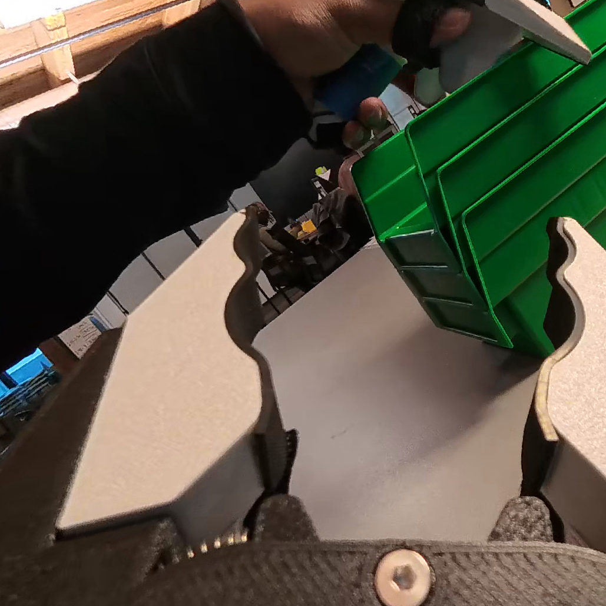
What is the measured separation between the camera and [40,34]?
410.3 cm

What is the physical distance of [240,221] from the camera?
0.13m

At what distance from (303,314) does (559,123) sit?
62.6 cm

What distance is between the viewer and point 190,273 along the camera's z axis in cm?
10.9

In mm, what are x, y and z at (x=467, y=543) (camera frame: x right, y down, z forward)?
(71, 100, 202)

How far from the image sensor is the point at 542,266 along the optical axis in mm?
237

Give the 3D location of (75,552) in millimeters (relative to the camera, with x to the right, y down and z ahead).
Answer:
(-25, 28, 66)

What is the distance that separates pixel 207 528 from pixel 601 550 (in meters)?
0.06

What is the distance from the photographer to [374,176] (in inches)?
11.43

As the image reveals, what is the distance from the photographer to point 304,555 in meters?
0.06

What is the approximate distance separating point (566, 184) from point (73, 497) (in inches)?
9.73

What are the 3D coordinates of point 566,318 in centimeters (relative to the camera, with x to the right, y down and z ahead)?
(5.4, 0.3, 9.0)

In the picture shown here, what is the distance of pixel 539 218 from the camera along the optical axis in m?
0.23

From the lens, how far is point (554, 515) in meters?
0.07

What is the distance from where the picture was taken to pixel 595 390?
2.79 inches

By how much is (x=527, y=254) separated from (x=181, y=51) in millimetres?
224
